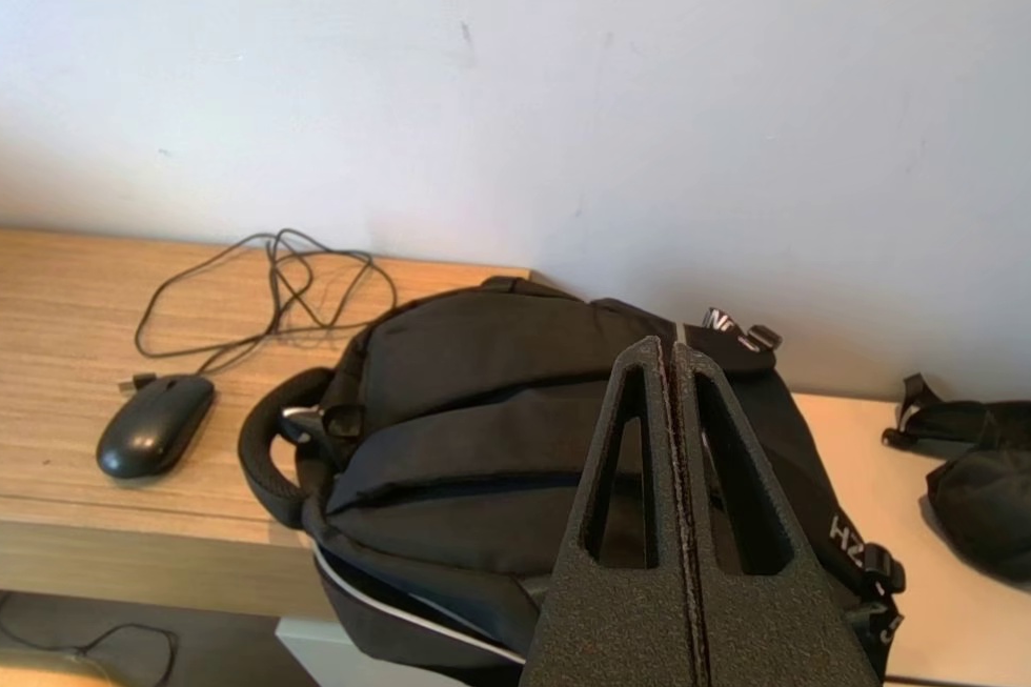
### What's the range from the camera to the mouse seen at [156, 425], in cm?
I'd say 58.9 cm.

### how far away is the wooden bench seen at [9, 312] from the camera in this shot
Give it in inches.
I'd estimate 28.4 in.

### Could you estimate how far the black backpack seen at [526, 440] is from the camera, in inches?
I'd say 17.9 in.

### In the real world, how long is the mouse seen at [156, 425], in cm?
I'd put the mouse seen at [156, 425] at 10.8 cm.

